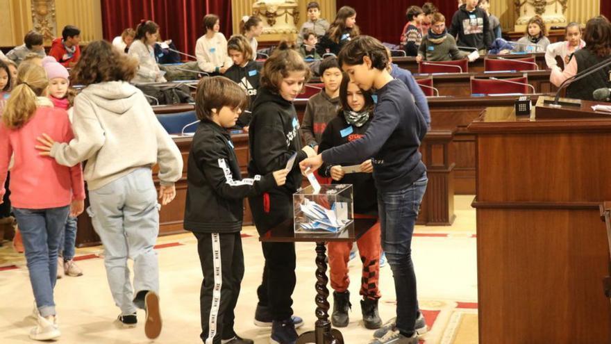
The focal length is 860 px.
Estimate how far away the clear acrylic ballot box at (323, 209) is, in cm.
332.4
